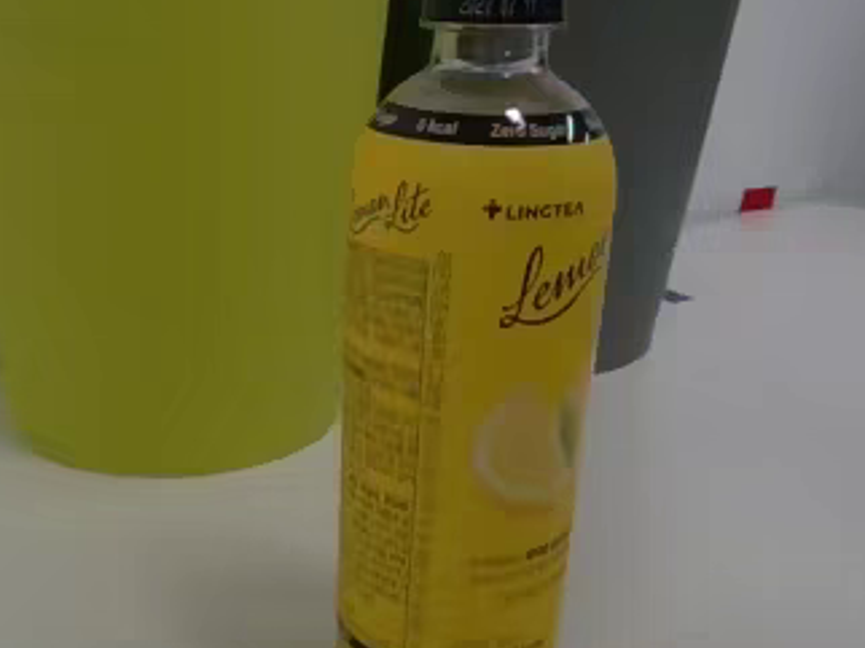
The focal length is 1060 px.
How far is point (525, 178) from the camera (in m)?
0.222
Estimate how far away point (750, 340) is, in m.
0.576
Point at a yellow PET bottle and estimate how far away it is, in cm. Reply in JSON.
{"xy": [471, 415], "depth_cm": 24.6}
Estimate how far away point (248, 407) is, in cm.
43.2
